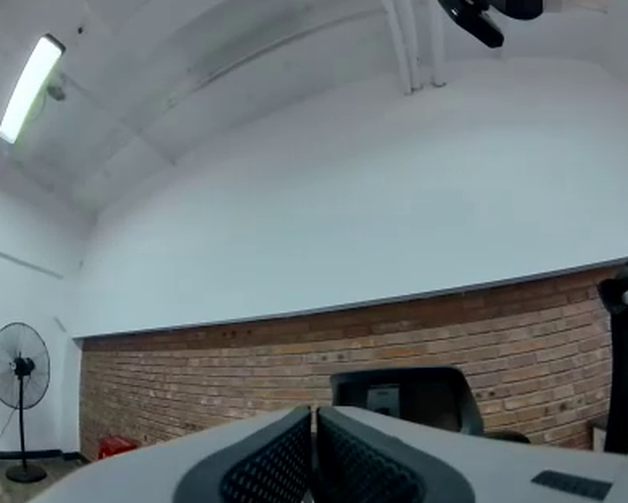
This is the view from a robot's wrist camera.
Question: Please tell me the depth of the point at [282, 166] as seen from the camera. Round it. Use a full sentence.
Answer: From the viewpoint of this photo, the point at [282, 166] is 1.6m away.

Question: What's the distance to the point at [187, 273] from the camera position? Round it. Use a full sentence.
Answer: The point at [187, 273] is at a depth of 1.5m.

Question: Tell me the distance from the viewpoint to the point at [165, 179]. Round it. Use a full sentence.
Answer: From the viewpoint of this photo, the point at [165, 179] is 2.1m away.

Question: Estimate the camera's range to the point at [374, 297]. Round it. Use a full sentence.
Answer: The estimated depth of the point at [374, 297] from the camera is 1.1m.

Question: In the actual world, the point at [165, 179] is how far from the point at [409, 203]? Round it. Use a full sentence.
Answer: Between the point at [165, 179] and the point at [409, 203], the distance is 2.1m.

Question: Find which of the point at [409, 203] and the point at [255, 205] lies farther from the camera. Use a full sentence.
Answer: In this photo, of the point at [409, 203] and the point at [255, 205], the more distant one is the point at [255, 205].

